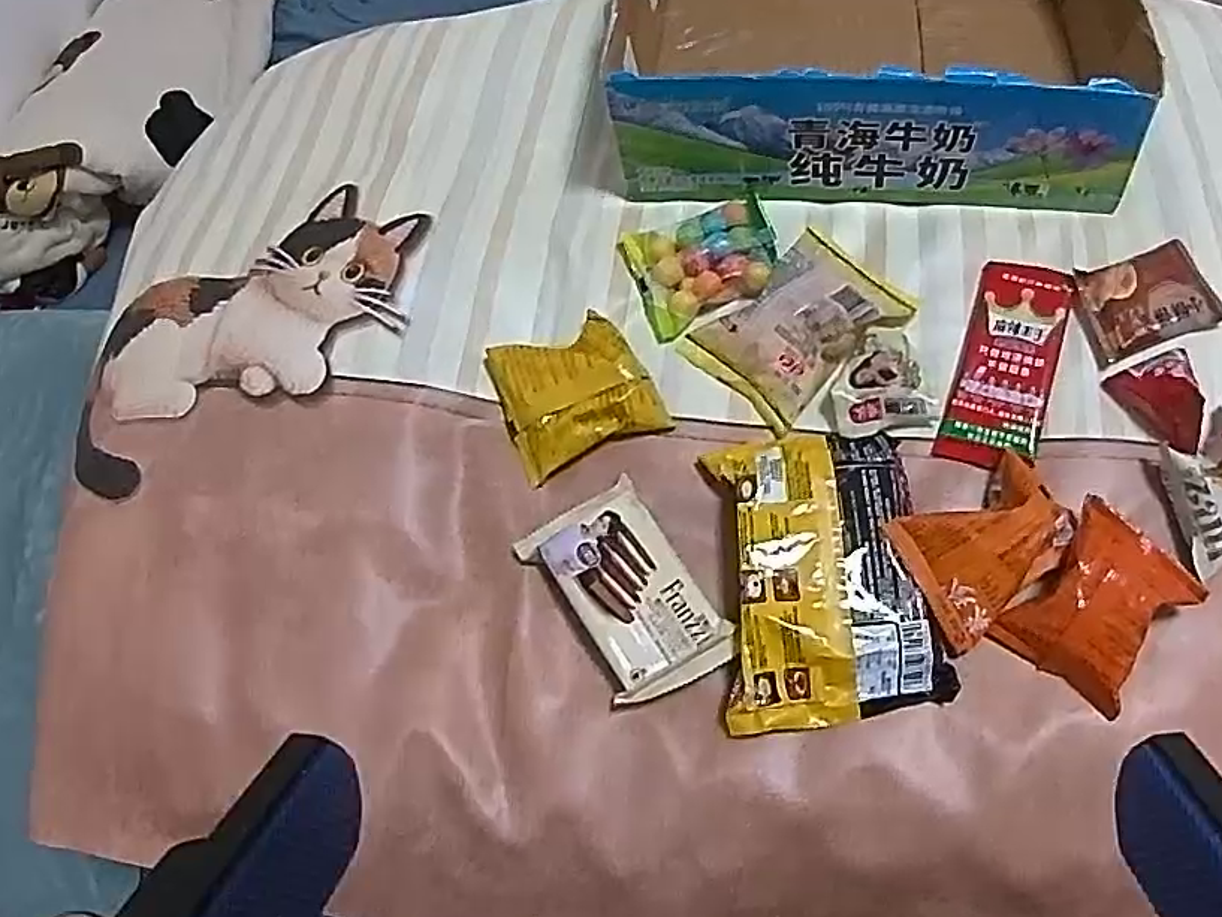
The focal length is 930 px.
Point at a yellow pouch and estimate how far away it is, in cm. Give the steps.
Location: (576, 395)
Edges: (505, 420), (638, 363)
Span in the image = √((638 − 505)² + (420 − 363)²) = 145 px
Actual span ≈ 8.2 cm
Depth = focal length × actual span ÷ span in the image = 930 × 8.2 ÷ 145 = 52.6 cm
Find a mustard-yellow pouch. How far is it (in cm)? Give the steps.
Location: (784, 483)
Edges: (766, 443), (794, 729)
Span in the image = √((794 − 766)² + (729 − 443)²) = 287 px
Actual span ≈ 15.4 cm
Depth = focal length × actual span ÷ span in the image = 930 × 15.4 ÷ 287 = 49.9 cm
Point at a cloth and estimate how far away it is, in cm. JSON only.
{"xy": [177, 38], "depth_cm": 98.8}
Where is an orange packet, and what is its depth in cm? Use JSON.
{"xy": [1083, 632], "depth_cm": 45.8}
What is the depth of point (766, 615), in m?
0.465
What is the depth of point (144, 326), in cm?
51.9
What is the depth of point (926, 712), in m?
0.446
